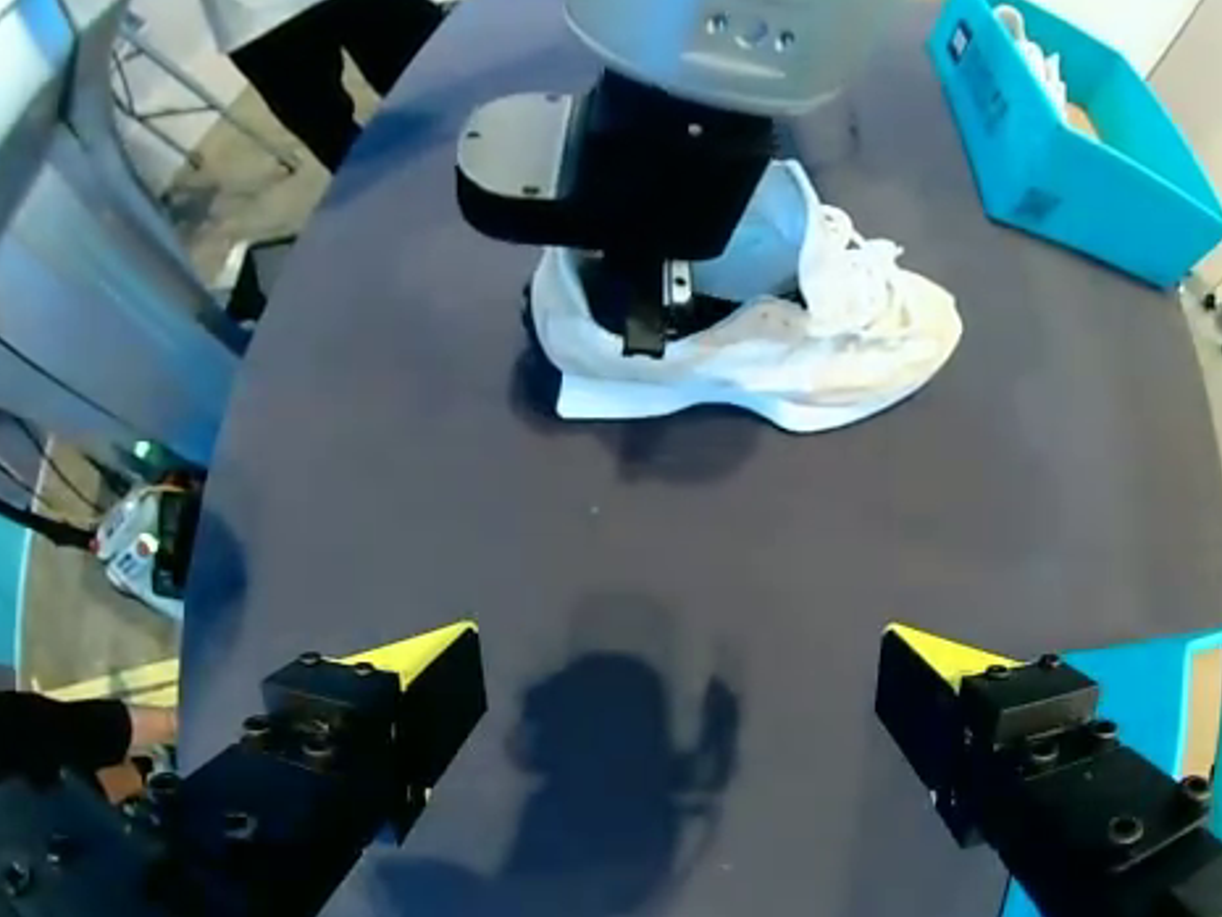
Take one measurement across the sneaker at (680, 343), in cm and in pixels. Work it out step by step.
Actual size ≈ 22.3 cm
Endpoints: (561, 389), (898, 262)
Size in the image = √((898 − 561)² + (389 − 262)²) = 360 px
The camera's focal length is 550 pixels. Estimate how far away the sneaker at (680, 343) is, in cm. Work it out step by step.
Distance = focal length × actual size / size in the image = 550 × 22.3 / 360 = 34.1 cm
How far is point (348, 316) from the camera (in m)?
0.369
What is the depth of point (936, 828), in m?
0.279
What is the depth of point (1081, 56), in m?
0.503
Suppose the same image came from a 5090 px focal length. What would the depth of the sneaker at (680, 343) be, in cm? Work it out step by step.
Distance = focal length × actual size / size in the image = 5090 × 22.3 / 360 = 315.3 cm
